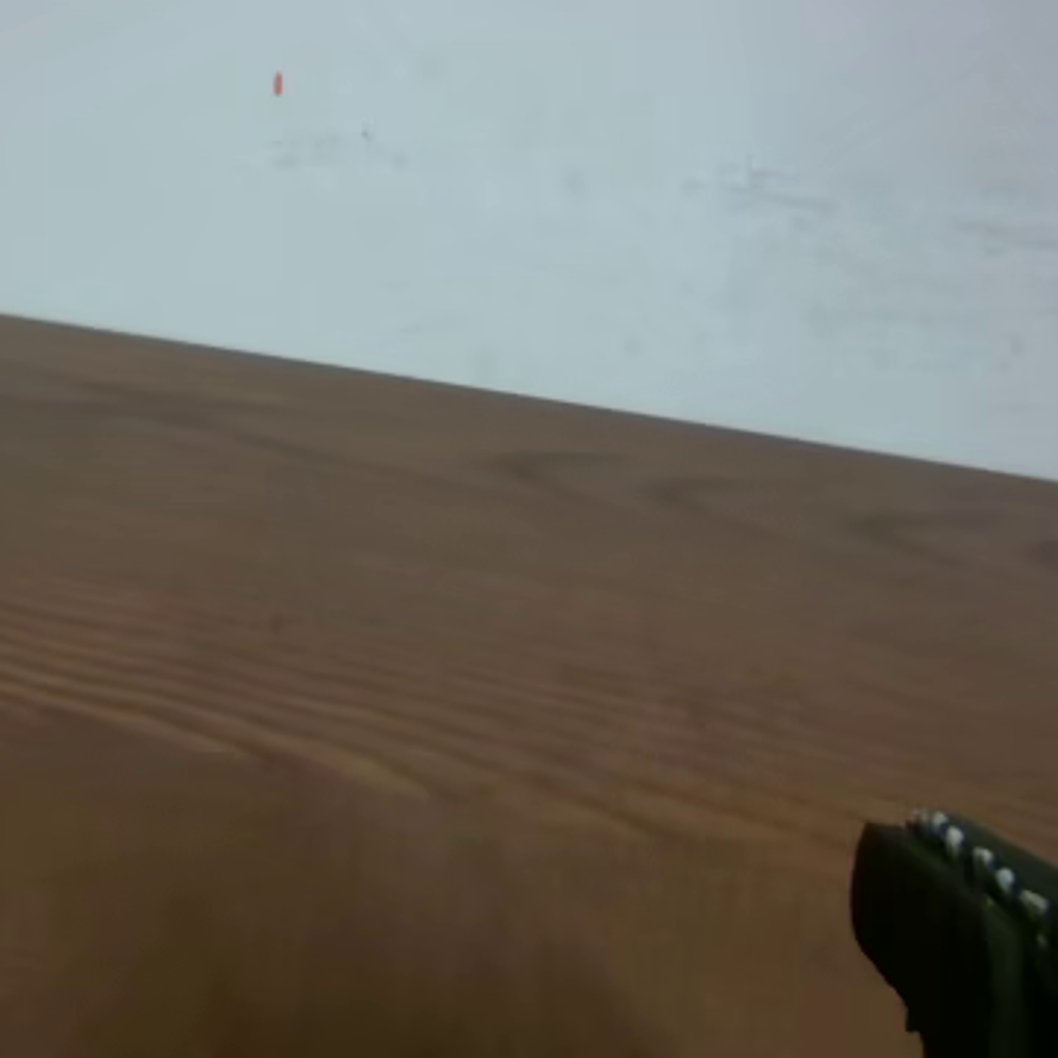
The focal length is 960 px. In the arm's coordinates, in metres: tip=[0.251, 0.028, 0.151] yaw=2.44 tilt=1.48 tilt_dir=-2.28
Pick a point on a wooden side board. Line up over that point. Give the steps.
Wooden side board: at (427, 689)
Where the gripper would land: below the picture
Error right in the picture ≈ 0.017 m
Error up in the picture ≈ 0.219 m
Picture right, in the arm's axes = (cos(yaw), sin(yaw)) = (cos(2.44), sin(2.44)) = (-0.764, 0.645)
Picture up, in the arm's axes = (-sin(yaw), cos(yaw)) = (-0.645, -0.764)
Move = error right · picture right + error up · picture up = 0.017 · (-0.764, 0.645) + 0.219 · (-0.645, -0.764) = (-0.154, -0.156) m
Goal = tip + move = (0.251, 0.028) + (-0.154, -0.156) = (0.097, -0.128) m
Distance to move = √((-0.154)² + (-0.156)²) = 0.219 m
Lined up to begin with (within 0.02 m)? 0.219 ≥ 0.02, so no
